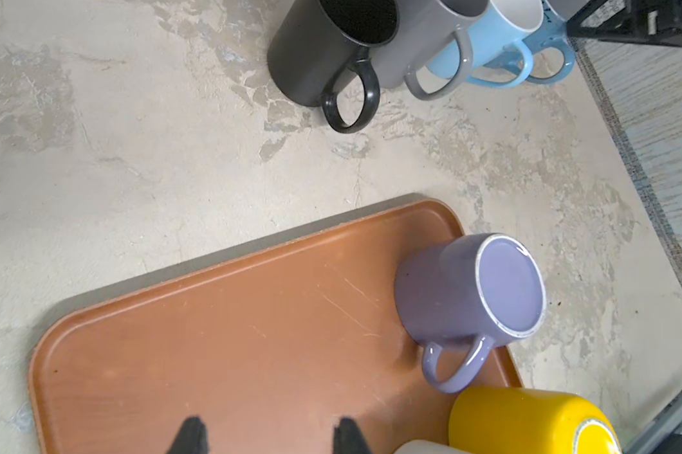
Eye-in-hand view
**From the camera's angle, does the black mug seen at 311,53 head right if it's pushed at the purple mug seen at 470,286?**
yes

**If a hand at the photo's centre retreats from the purple mug seen at 470,286, does it go left or right?**
left

